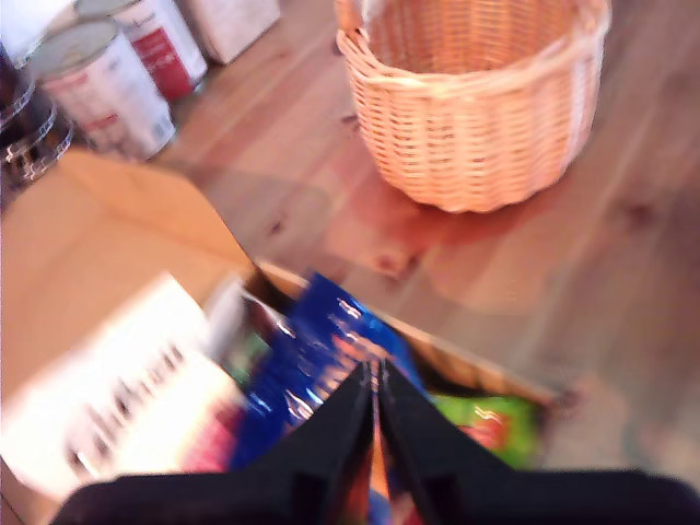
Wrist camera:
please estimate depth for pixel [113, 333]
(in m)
About 0.278 m from the camera.
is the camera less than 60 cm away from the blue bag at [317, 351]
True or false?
True
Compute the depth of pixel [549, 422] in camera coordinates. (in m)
0.293 m or so.
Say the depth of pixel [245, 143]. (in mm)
I'd say 526 mm.
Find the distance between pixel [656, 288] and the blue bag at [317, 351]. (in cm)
Straight line: 22.6 cm.
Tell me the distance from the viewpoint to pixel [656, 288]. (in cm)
I'd say 32.4 cm.
